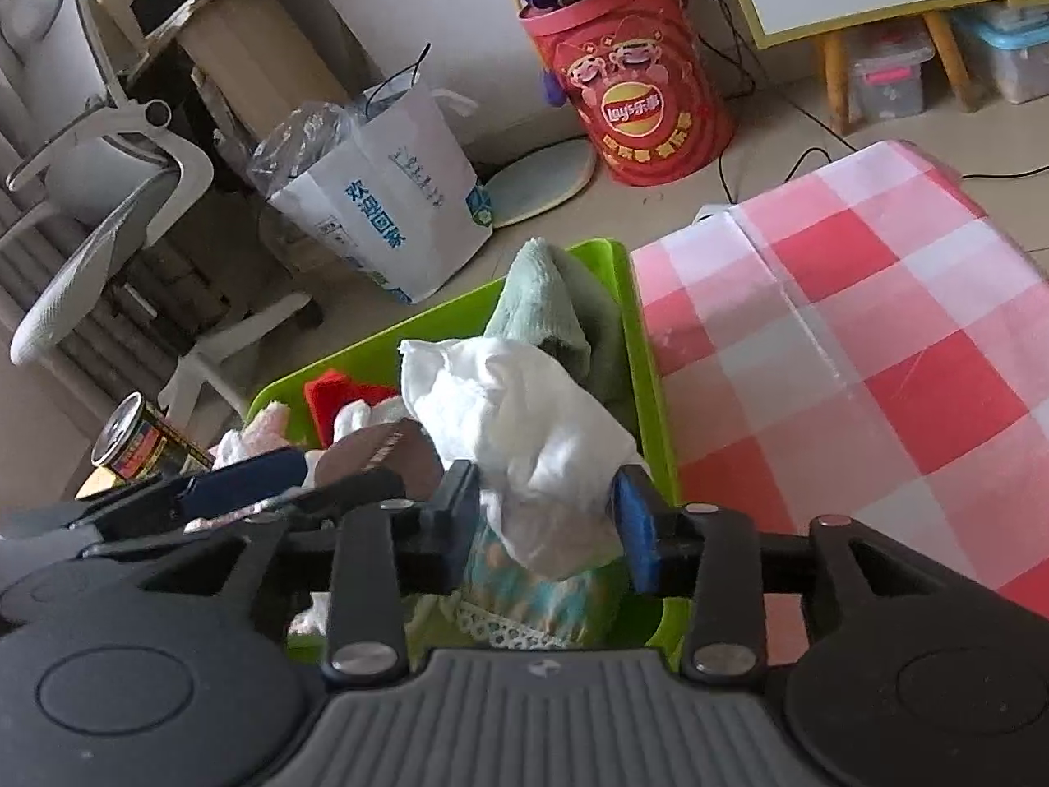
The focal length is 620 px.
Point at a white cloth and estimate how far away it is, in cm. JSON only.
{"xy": [499, 404], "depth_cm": 12.9}
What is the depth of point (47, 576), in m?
0.13
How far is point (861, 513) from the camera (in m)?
0.20
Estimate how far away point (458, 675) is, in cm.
5.4
